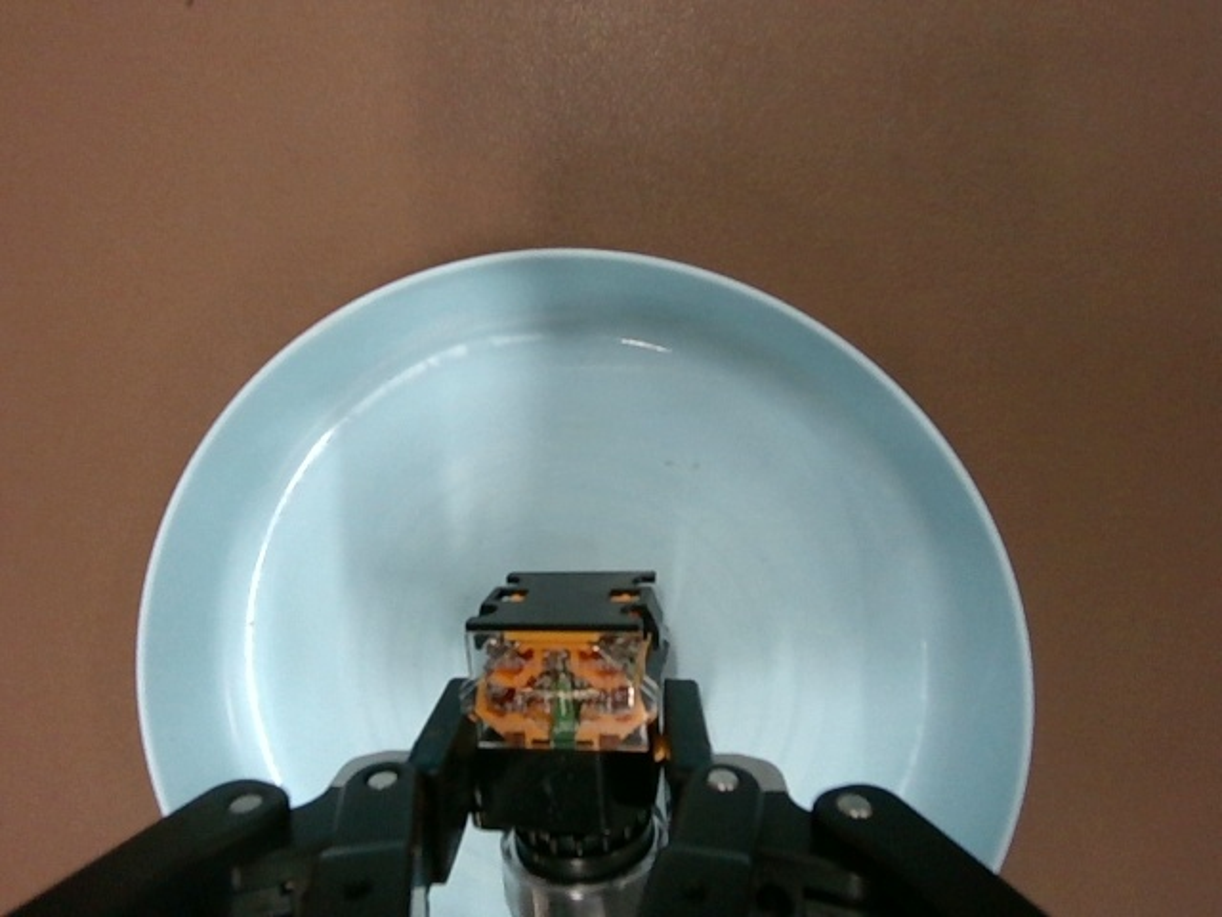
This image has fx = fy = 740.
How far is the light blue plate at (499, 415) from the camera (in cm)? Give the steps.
Physical size ≈ 17.1 cm
Edges: (167, 515), (1011, 573)
Size in the image = √((1011 - 167)² + (573 - 515)²) = 846 px
Distance from the camera = focal length × physical size / size in the image = 740 × 17.1 / 846 = 15.0 cm
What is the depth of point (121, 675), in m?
0.182
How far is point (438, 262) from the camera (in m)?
0.166
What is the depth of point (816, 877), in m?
0.104
